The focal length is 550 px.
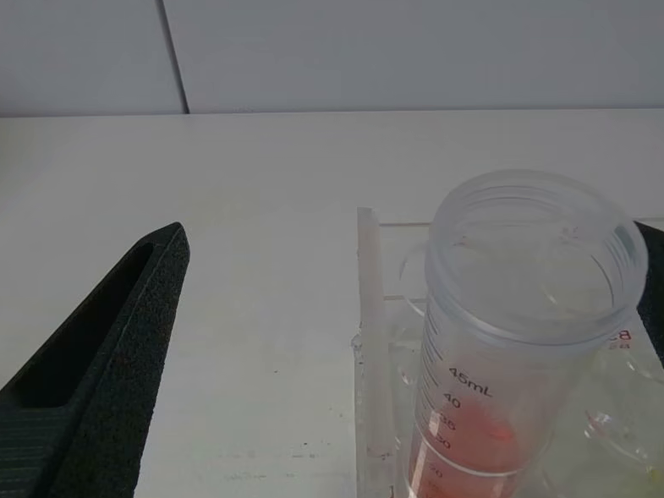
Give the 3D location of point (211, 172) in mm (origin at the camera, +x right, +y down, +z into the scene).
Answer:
(-66, -42, 307)

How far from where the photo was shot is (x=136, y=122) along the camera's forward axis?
1.129 feet

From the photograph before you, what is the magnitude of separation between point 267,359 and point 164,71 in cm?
20.0

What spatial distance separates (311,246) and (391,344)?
7.0 centimetres

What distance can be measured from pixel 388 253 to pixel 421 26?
0.458 feet

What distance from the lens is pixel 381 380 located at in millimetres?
204

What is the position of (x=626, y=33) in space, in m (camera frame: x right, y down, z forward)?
(0.173, -0.127, 0.311)

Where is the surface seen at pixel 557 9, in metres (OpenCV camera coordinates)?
(0.128, -0.135, 0.301)

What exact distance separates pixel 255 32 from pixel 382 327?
7.44 inches

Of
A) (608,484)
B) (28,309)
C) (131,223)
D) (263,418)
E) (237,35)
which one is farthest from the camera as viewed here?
(237,35)

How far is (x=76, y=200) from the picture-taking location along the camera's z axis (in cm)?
29.3

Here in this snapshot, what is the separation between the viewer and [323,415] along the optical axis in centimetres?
20.2

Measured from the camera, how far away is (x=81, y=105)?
34.7cm

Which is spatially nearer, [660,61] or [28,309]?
[28,309]

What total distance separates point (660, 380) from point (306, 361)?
0.449 ft

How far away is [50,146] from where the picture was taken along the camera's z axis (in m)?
0.328

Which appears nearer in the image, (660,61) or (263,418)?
(263,418)

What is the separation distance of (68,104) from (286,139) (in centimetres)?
13.9

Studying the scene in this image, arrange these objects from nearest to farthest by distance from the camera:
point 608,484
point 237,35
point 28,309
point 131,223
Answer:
point 608,484, point 28,309, point 131,223, point 237,35

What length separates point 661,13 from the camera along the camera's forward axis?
0.992ft

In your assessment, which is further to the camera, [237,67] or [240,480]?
[237,67]

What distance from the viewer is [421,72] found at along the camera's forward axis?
12.95 inches

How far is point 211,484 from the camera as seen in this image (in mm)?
185
